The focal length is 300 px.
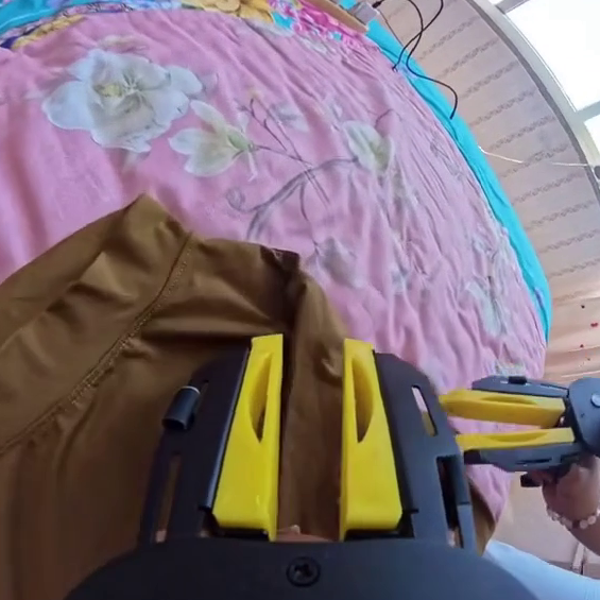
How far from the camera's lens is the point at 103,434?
0.408 feet

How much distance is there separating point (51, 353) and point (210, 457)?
113 mm

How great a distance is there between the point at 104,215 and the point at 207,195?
70 millimetres

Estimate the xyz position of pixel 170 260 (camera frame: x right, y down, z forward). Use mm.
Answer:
(-75, -24, 165)

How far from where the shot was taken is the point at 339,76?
0.381 meters

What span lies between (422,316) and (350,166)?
177 millimetres

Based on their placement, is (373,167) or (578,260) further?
(578,260)

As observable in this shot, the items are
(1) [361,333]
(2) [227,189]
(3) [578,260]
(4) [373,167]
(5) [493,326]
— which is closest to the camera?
(2) [227,189]

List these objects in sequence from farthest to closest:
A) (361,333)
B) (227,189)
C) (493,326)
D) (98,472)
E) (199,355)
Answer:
(493,326) > (361,333) > (227,189) > (199,355) > (98,472)

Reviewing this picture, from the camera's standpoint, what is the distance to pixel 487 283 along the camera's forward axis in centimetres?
44.9

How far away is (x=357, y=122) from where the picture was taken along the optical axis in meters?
0.345

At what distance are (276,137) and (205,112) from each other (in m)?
0.067

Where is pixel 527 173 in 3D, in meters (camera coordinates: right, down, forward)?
(0.979, -0.588, 1.030)

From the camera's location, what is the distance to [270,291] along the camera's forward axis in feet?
0.650

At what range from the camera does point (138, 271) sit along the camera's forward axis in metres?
0.153

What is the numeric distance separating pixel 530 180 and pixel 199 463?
1.529 meters

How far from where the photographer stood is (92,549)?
0.097 metres

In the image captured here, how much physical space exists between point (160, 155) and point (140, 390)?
0.153 metres

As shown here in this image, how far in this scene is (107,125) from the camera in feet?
0.538

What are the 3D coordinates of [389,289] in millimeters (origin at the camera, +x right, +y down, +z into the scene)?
(87, -12, 286)

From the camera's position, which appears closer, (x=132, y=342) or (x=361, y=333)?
(x=132, y=342)

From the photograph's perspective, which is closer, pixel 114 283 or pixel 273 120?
pixel 114 283

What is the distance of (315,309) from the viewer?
196 mm
